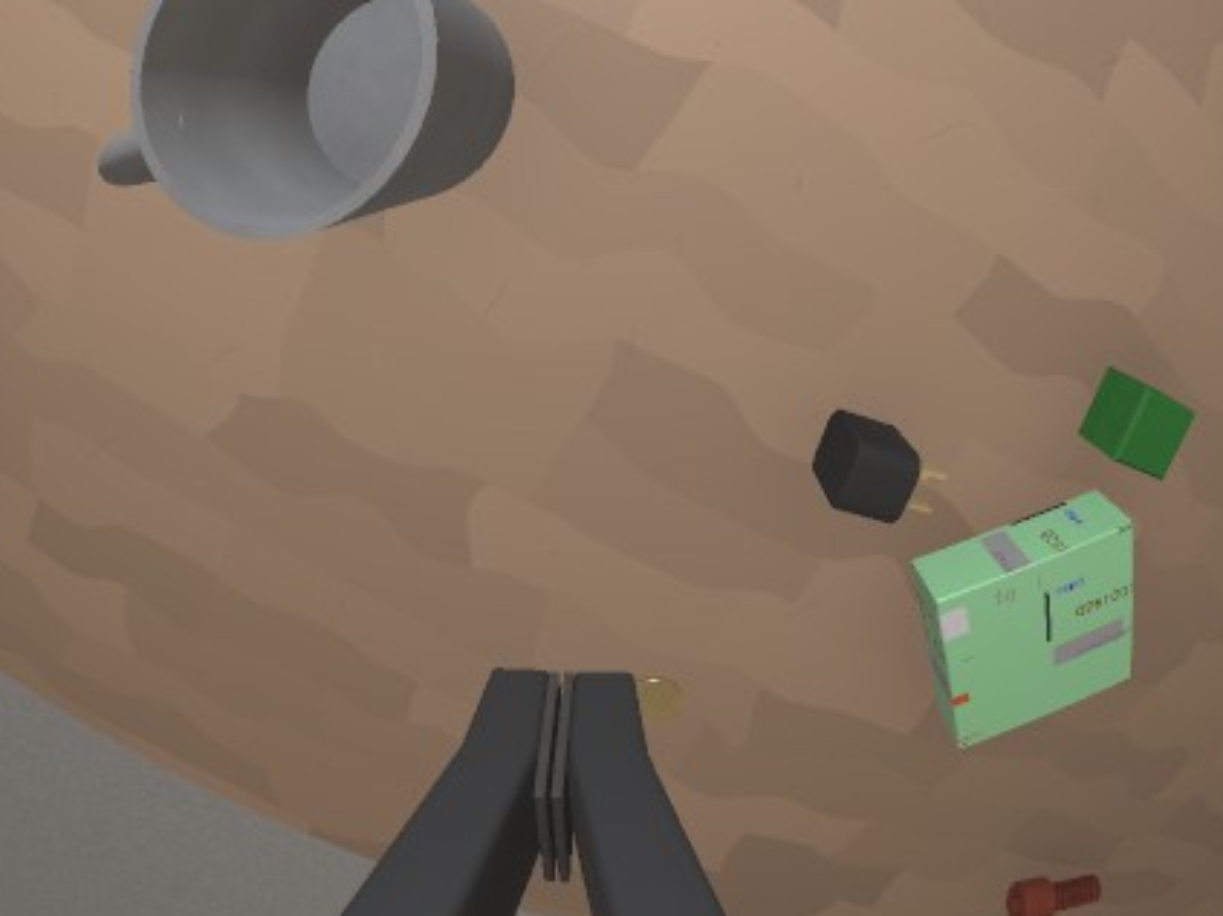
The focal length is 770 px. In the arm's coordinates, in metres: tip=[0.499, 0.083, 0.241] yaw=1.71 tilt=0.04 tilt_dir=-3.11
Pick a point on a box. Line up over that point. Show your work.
Box: at (1030, 616)
Spot straight below the gripper: (599, 404)
Gap right in the image: about 0.163 m
Gap up in the image: about -0.071 m
Image right, in the arm's axes = (cos(yaw), sin(yaw)) = (cos(1.71), sin(1.71)) = (-0.139, 0.990)
Image up, in the arm's axes = (-sin(yaw), cos(yaw)) = (-0.990, -0.139)
Move = gap right * image right + gap up * image up = 0.163 * (-0.139, 0.990) + (-0.071) * (-0.990, -0.139) = (0.048, 0.171) m
Goal = tip + move = (0.499, 0.083) + (0.048, 0.171) = (0.547, 0.254) m
Length of the move = sqrt(0.048^2 + 0.171^2) = 0.178 m
Lined up before moving (within 0.02 m)? 0.178 >= 0.02, so no
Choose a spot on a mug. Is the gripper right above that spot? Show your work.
Mug: at (307, 76)
Spot straight below the gripper: (599, 404)
Gap right in the image: about -0.095 m
Gap up in the image: about 0.112 m
Image right, in the arm's axes = (cos(yaw), sin(yaw)) = (cos(1.71), sin(1.71)) = (-0.139, 0.990)
Image up, in the arm's axes = (-sin(yaw), cos(yaw)) = (-0.990, -0.139)
Move = gap right * image right + gap up * image up = -0.095 * (-0.139, 0.990) + 0.112 * (-0.990, -0.139) = (-0.098, -0.110) m
Goal = tip + move = (0.499, 0.083) + (-0.098, -0.110) = (0.401, -0.027) m
Length of the move = sqrt((-0.098)^2 + (-0.110)^2) = 0.147 m
Lined up (within 0.02 m)? 0.147 >= 0.02, so no
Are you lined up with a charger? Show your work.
Charger: at (868, 469)
Spot straight below the gripper: (599, 404)
Gap right in the image: about 0.083 m
Gap up in the image: about -0.007 m
Image right, in the arm's axes = (cos(yaw), sin(yaw)) = (cos(1.71), sin(1.71)) = (-0.139, 0.990)
Image up, in the arm's axes = (-sin(yaw), cos(yaw)) = (-0.990, -0.139)
Move = gap right * image right + gap up * image up = 0.083 * (-0.139, 0.990) + (-0.007) * (-0.990, -0.139) = (-0.005, 0.083) m
Goal = tip + move = (0.499, 0.083) + (-0.005, 0.083) = (0.494, 0.166) m
Length of the move = sqrt((-0.005)^2 + 0.083^2) = 0.083 m
Lined up (within 0.02 m)? 0.083 >= 0.02, so no
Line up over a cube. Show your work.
Cube: at (1134, 423)
Spot straight below the gripper: (599, 404)
Gap right in the image: about 0.187 m
Gap up in the image: about 0.008 m (measured in the arm's xy plane; from this camera angle, the point appears below the landing spot)
Image right, in the arm's axes = (cos(yaw), sin(yaw)) = (cos(1.71), sin(1.71)) = (-0.139, 0.990)
Image up, in the arm's axes = (-sin(yaw), cos(yaw)) = (-0.990, -0.139)
Move = gap right * image right + gap up * image up = 0.187 * (-0.139, 0.990) + 0.008 * (-0.990, -0.139) = (-0.034, 0.184) m
Goal = tip + move = (0.499, 0.083) + (-0.034, 0.184) = (0.465, 0.267) m
Length of the move = sqrt((-0.034)^2 + 0.184^2) = 0.187 m
Lined up before moving (within 0.02 m)? 0.187 >= 0.02, so no
